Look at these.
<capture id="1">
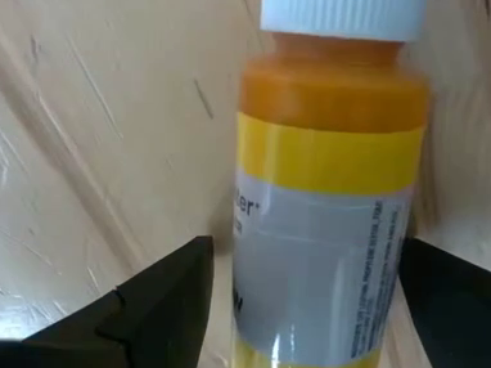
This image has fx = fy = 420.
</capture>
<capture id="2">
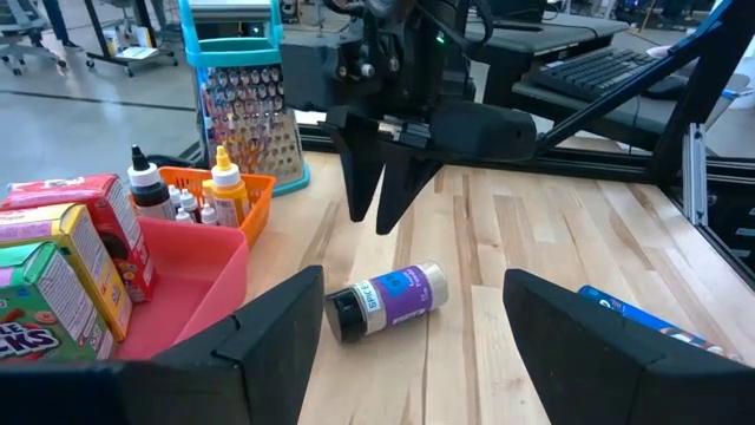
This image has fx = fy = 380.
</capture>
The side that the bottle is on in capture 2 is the left.
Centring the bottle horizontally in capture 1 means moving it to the left.
